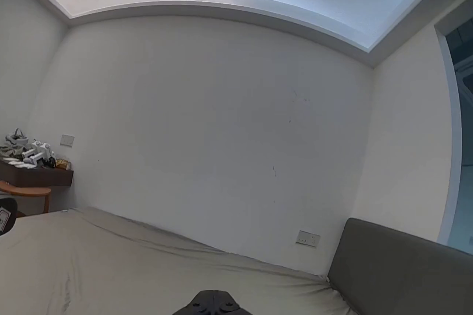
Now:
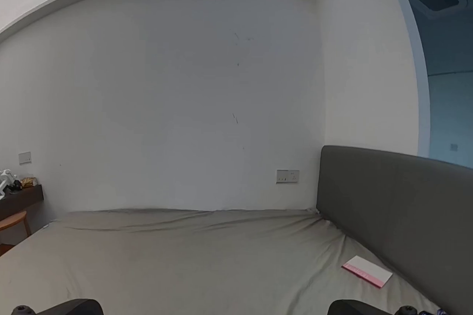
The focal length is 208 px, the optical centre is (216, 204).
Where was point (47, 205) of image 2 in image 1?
[72, 192]
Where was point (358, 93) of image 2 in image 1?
[393, 173]
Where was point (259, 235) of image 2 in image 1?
[267, 287]
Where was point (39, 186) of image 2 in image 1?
[71, 171]
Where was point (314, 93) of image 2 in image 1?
[353, 164]
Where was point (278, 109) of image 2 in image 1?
[315, 172]
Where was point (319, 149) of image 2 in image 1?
[344, 220]
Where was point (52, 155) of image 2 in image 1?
[93, 148]
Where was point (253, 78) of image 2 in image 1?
[300, 137]
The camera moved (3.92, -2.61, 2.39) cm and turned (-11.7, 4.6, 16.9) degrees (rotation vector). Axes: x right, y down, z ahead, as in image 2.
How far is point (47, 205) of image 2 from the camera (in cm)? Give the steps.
Same point in image 1: (72, 192)
Lens distortion: too large to triangulate
Estimated depth ≈ 143.6 cm
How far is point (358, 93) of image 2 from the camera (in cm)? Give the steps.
Same point in image 1: (393, 173)
Lens distortion: too large to triangulate
Estimated depth ≈ 94.1 cm
